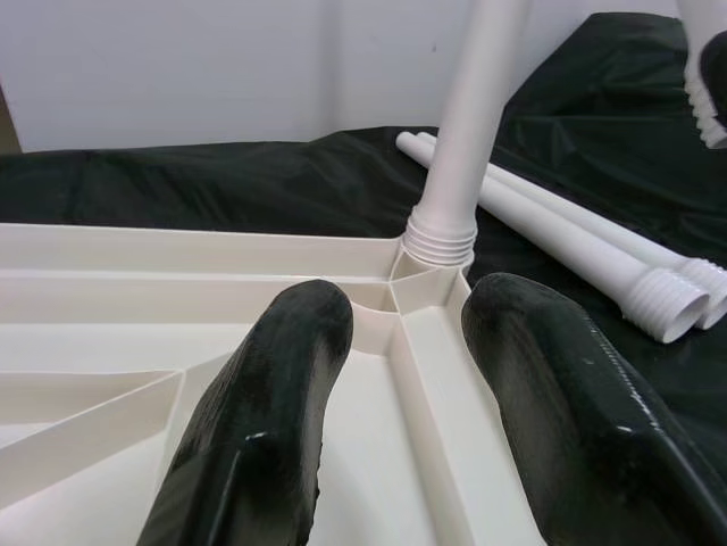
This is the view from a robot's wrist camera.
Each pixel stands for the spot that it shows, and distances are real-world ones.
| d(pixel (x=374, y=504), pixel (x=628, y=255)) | 29.2 centimeters |
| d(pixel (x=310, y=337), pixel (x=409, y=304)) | 22.2 centimeters |
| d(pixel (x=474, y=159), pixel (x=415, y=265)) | 7.7 centimeters |
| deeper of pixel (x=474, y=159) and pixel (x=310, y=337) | Pixel (x=474, y=159) |
